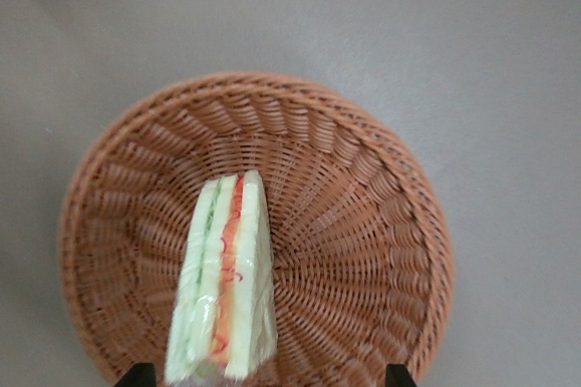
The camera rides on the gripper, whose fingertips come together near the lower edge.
The gap from the gripper tips to the basket at [325, 265] is around 16.2 cm.
